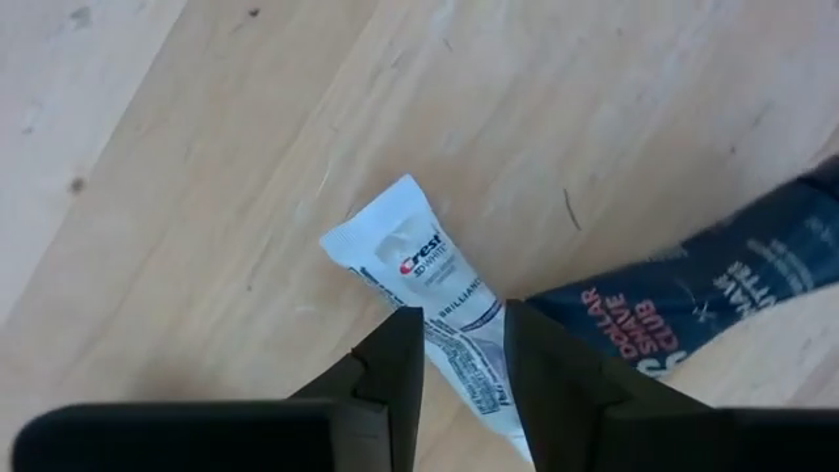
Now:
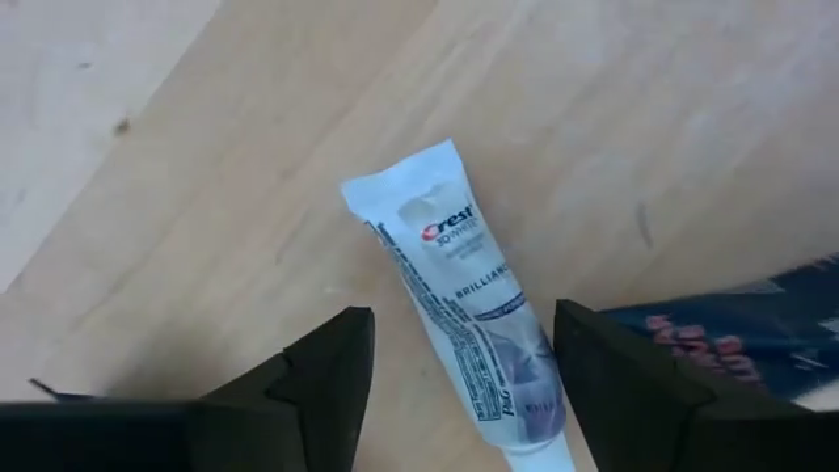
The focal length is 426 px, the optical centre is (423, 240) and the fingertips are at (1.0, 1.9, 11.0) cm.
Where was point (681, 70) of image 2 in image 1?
[582, 72]
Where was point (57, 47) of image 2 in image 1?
out of view
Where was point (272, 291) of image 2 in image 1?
[247, 317]
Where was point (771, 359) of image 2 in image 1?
[679, 316]
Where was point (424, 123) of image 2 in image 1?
[362, 148]
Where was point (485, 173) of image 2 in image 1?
[427, 182]
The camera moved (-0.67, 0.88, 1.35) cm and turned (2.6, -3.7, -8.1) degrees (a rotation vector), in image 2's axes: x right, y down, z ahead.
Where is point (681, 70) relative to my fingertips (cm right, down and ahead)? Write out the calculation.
Same point in image 1: (582, 72)
Lens distortion: small
Corrected for the turn = (582, 72) rotated by (-2.6, 3.7, 8.1) degrees = (633, 116)
Parallax in x = 633 - 681 = -48 px
Pixels from centre = 633 - 423 = 210 px
Depth = (focal length * move right - pixels from centre * move ahead) / parallax = (426 * (-0.67) - 210 * 1.35) / (-48) = (-285.42 - 283.5) / (-48) = -568.92 / (-48) = 11.9 cm
Right of the camera = (x - centre x) * depth / focal length = (681 - 423) * 11.9 / 426 = 7.2 cm
Down from the camera = (y - centre y) * depth / focal length = (70 - 240) * 11.9 / 426 = -4.7 cm
Offset = (right, down, depth) - fingertips = (7.2, -4.7, 11.9) - (1.0, 1.9, 11.0) = (6.2, -6.6, 0.9) cm
Between the fingers? no
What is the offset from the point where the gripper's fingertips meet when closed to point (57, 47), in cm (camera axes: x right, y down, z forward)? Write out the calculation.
Same point in image 1: out of view, so can't triangulate
Depth by eye: about 13.0 cm
Right of the camera: about -11.3 cm
Down from the camera: about -6.0 cm
Offset = (right, down, depth) - fingertips = (-11.3, -6.0, 13.0) - (1.0, 1.9, 11.0) = (-12.3, -7.9, 2.0) cm
Between the fingers? no
